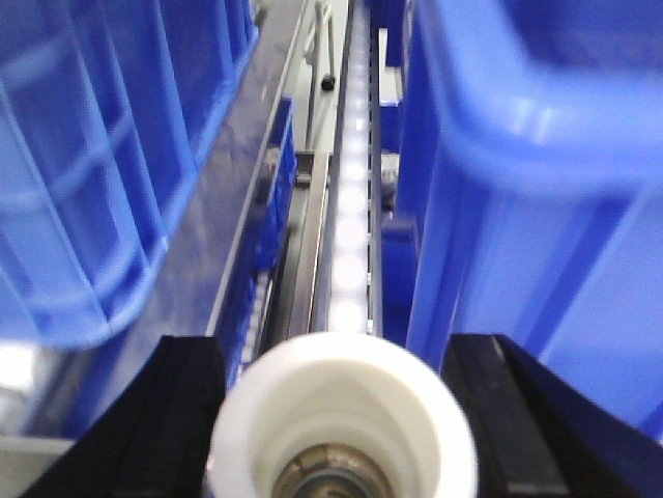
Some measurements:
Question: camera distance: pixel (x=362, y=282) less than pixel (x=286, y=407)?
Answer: Nope.

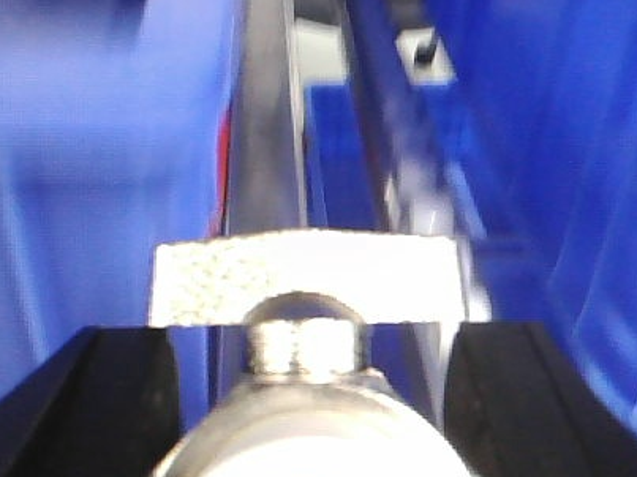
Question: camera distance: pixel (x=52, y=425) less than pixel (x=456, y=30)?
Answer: Yep.

